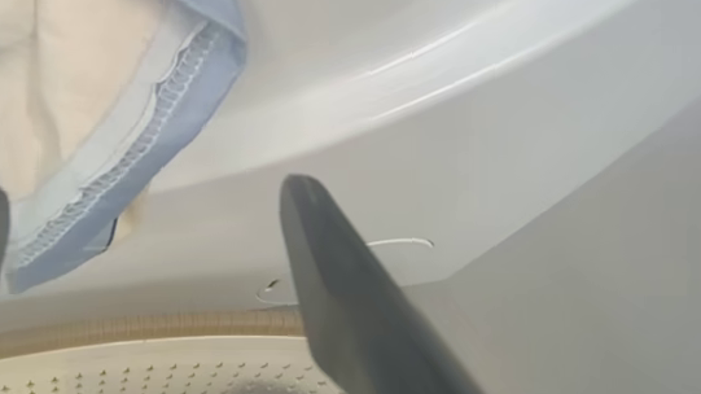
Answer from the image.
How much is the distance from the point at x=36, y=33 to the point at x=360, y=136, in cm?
13.3 centimeters.
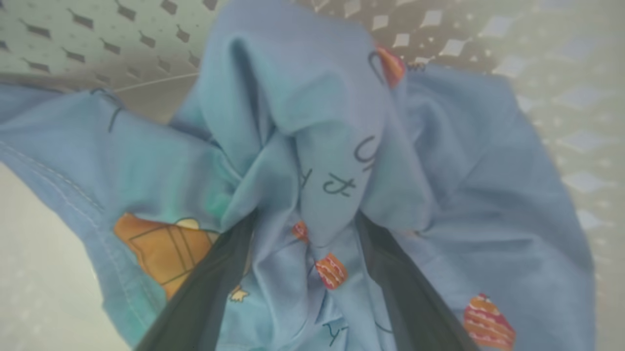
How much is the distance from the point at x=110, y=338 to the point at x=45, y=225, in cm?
8.0 centimeters.
